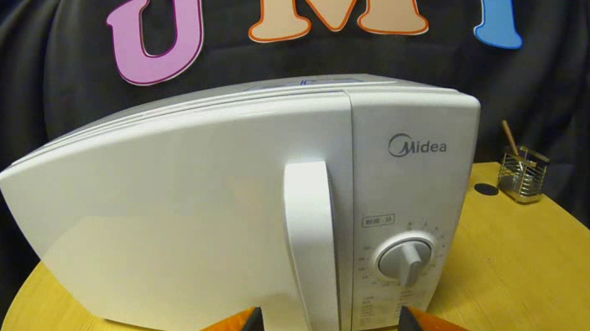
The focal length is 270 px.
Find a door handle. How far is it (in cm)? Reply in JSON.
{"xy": [310, 250], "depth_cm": 12.0}
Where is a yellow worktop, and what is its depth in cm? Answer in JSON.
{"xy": [529, 271], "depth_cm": 28.8}
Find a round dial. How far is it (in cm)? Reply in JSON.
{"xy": [405, 259], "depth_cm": 15.6}
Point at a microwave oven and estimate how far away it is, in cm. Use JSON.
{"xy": [210, 204], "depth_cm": 14.1}
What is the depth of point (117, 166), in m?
0.12
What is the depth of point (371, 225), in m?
0.15
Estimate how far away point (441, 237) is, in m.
0.17
